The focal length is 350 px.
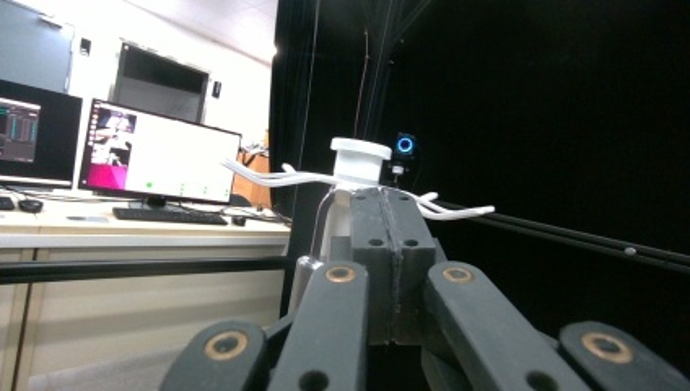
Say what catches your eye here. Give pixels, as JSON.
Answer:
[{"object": "hook crown", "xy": [360, 155]}]

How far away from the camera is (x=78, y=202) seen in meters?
1.358

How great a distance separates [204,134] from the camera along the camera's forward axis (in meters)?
1.548

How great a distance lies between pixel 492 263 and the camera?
3.494 ft

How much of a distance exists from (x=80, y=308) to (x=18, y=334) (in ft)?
0.504

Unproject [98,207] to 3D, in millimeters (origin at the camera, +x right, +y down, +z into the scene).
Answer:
(-957, 46, 1357)

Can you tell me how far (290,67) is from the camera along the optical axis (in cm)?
171.1

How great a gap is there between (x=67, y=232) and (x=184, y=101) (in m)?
3.317

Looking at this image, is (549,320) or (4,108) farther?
(4,108)

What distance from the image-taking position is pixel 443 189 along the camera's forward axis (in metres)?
1.198

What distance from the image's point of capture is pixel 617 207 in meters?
0.857

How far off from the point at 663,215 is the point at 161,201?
5.663 feet

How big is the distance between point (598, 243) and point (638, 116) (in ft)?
1.041

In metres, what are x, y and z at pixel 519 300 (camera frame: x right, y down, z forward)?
(0.494, 0.297, 0.998)

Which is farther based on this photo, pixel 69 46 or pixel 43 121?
pixel 69 46

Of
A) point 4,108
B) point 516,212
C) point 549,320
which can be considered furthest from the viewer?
point 4,108

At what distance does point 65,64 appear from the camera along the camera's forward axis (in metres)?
3.233

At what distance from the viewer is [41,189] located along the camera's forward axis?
4.449 ft
